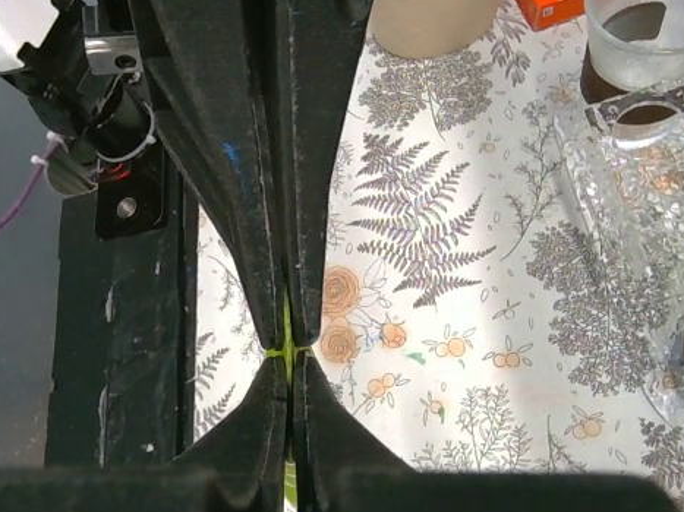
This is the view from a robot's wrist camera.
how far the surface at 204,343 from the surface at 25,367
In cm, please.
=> Taking depth into account, the surface at 204,343 and the surface at 25,367 are 17.4 cm apart.
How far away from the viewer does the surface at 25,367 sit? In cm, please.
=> The distance between the lens and the surface at 25,367 is 47.5 cm.
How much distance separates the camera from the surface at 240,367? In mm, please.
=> Seen from the camera, the surface at 240,367 lies at a depth of 425 mm.
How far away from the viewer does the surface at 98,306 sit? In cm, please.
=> The surface at 98,306 has a depth from the camera of 48.0 cm.
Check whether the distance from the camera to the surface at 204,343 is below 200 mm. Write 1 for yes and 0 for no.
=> 0
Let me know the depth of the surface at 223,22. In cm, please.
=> The surface at 223,22 has a depth from the camera of 11.1 cm.
